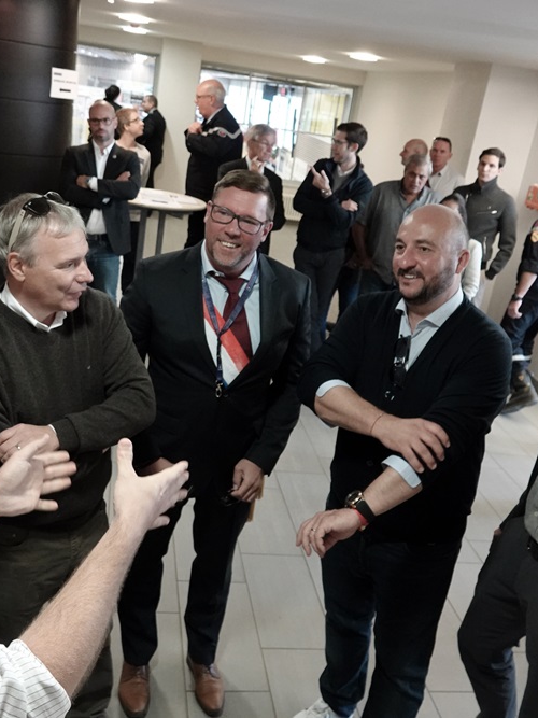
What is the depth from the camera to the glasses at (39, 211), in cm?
150.0
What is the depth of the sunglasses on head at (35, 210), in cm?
150.0
